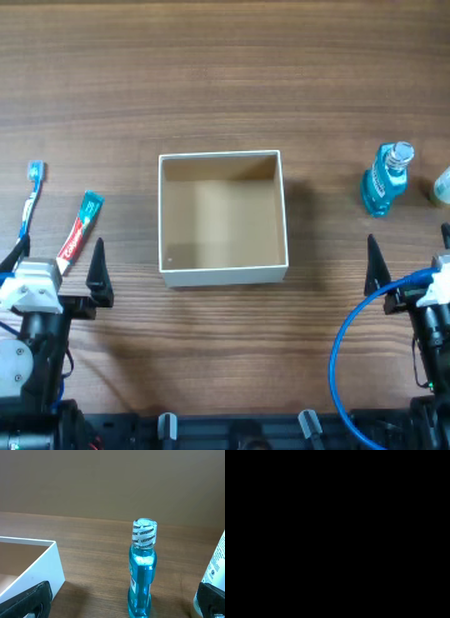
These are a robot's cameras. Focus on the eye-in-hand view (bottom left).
Q: Question for the scene: gripper goes 19 cm ahead in its facing direction — is the mouthwash at (142, 576) still beyond it? Return a boolean.
A: false
Q: How far is the mouthwash at (142, 576) displaced sideways from the gripper fingers? Measure in centimetres. Reply in plain English.
A: Estimate: 1.8 cm right.
